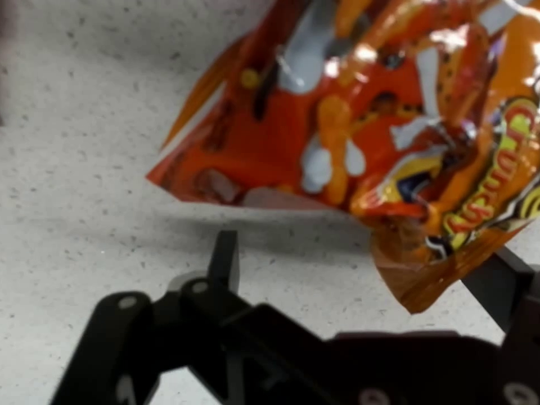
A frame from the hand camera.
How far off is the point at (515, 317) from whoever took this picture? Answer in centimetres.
9 centimetres
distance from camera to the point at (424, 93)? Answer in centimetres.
8 centimetres
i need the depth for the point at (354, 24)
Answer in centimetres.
7 centimetres
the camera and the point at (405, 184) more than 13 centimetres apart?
no
